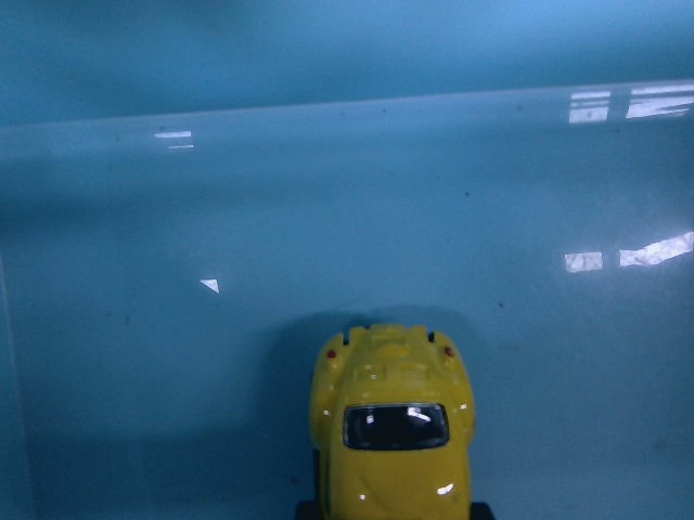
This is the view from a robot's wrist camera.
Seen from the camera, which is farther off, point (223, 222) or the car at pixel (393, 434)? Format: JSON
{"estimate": "point (223, 222)"}
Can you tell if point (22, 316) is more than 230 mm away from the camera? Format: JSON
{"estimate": false}
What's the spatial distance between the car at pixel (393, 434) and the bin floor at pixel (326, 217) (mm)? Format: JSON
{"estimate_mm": 76}
